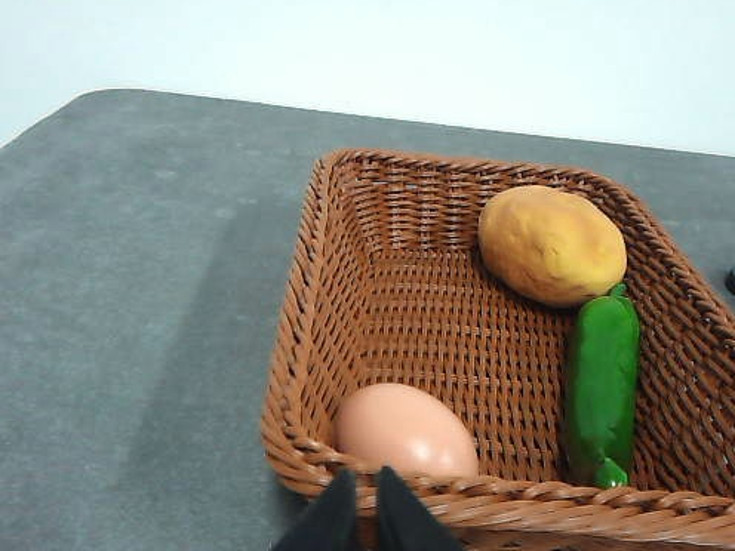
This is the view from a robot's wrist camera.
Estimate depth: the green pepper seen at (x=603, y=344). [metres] Approx. 0.312 m
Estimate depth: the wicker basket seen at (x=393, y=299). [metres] Approx. 0.384 m
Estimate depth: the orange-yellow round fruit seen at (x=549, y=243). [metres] Approx. 0.353 m
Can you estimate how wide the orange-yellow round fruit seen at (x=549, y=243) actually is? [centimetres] Approx. 8.4 cm
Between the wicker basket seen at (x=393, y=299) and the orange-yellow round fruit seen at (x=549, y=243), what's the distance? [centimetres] Approx. 9.0 cm
